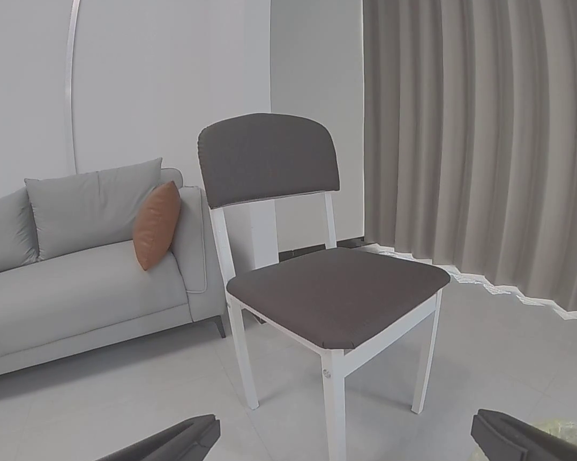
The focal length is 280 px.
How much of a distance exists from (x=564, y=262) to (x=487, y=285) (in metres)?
0.494

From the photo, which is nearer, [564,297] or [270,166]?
[270,166]

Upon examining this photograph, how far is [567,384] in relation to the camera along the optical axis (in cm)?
55.1

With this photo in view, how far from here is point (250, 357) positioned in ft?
3.312

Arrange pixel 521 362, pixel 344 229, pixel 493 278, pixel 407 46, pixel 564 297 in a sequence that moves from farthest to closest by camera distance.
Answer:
pixel 344 229 > pixel 407 46 > pixel 493 278 > pixel 564 297 > pixel 521 362

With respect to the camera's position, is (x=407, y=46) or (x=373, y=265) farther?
(x=407, y=46)

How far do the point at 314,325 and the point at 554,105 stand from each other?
61.63 inches

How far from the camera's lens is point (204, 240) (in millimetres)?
1035

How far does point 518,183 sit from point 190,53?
200.8cm

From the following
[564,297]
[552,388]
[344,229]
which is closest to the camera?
[552,388]

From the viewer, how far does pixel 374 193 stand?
227.8 centimetres

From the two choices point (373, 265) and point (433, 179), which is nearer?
point (373, 265)

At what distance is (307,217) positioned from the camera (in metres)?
2.153

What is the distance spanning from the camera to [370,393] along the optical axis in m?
0.741

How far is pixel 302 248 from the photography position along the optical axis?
84.95 inches

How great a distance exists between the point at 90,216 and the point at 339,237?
1762mm

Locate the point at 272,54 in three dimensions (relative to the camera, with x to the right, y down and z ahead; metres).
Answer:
(-0.145, -1.242, 1.842)

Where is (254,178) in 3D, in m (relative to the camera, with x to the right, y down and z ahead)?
(-0.081, -0.122, 0.658)

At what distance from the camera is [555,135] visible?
38.13 inches

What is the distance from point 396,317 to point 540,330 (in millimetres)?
1105

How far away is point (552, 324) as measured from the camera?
89.8cm

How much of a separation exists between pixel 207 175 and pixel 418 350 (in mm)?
939

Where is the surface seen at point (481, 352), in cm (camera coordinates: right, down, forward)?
(74.1, 45.5, 83.3)
